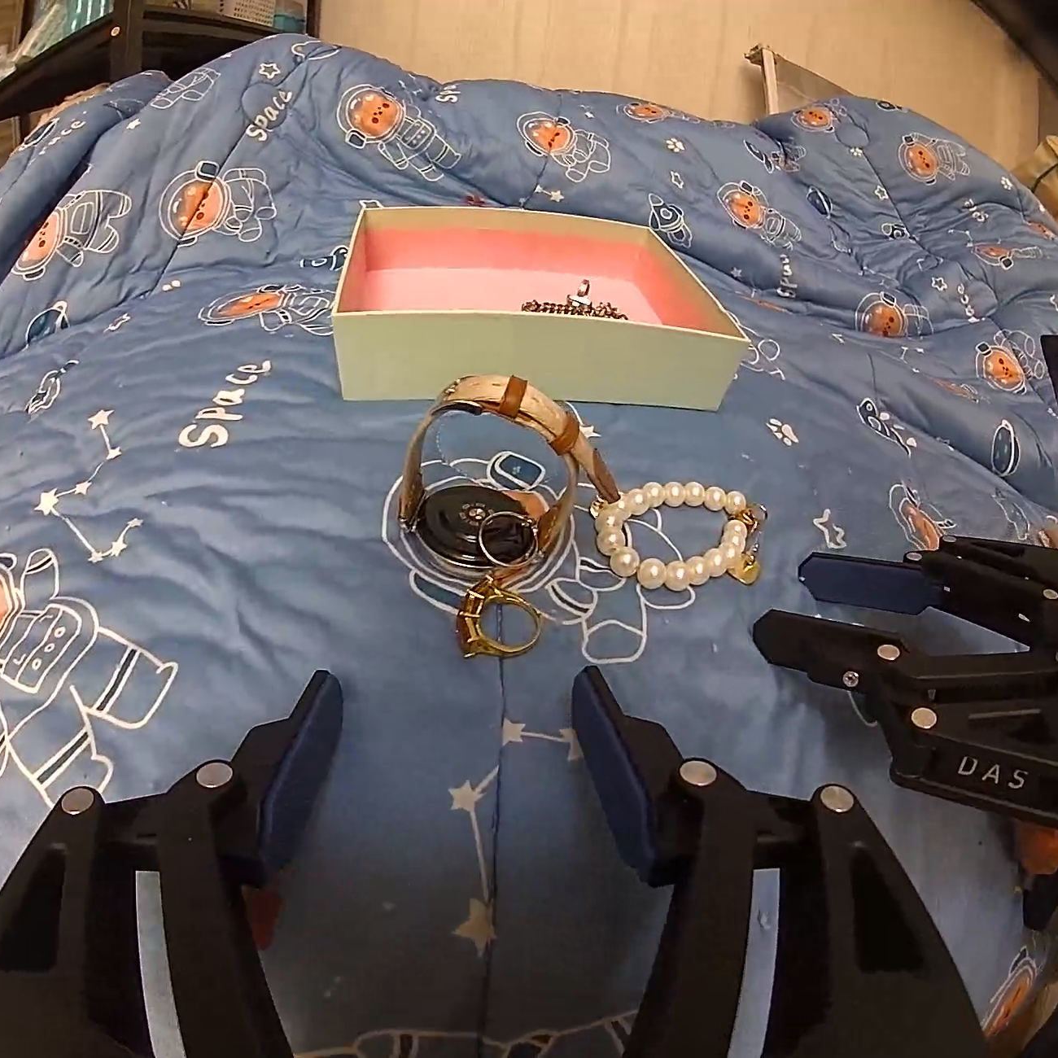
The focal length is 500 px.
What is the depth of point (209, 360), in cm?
23.3
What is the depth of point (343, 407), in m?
0.213
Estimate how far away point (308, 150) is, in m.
0.349
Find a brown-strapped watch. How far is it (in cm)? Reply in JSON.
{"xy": [508, 553], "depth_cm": 15.7}
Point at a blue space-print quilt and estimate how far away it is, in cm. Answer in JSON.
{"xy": [101, 501], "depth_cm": 16.1}
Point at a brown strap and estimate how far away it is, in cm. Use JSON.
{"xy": [517, 387], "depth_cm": 13.2}
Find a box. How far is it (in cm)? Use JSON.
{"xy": [435, 284], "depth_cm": 29.4}
